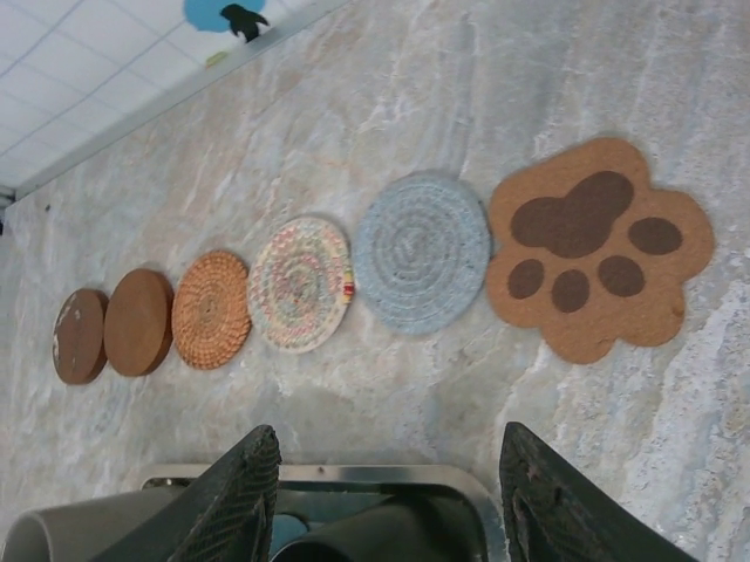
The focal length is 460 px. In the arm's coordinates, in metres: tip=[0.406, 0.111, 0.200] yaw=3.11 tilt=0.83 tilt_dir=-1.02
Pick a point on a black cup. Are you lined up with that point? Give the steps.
Black cup: at (376, 541)
Where the gripper would land if lowered vertically: (564, 404)
Error right in the picture ~ -0.074 m
Error up in the picture ~ -0.061 m
Picture right, in the arm's axes = (cos(yaw), sin(yaw)) = (cos(3.11), sin(3.11)) = (-1.000, 0.032)
Picture up, in the arm's axes = (-sin(yaw), cos(yaw)) = (-0.032, -1.000)
Move = error right * picture right + error up * picture up = -0.074 * (-1.000, 0.032) + (-0.061) * (-0.032, -1.000) = (0.076, 0.059) m
New position = tip + move = (0.406, 0.111) + (0.076, 0.059) = (0.482, 0.170) m
Distance to move = sqrt(0.076**2 + 0.059**2) = 0.096 m
Lined up (within 0.02 m)? 0.096 >= 0.02, so no
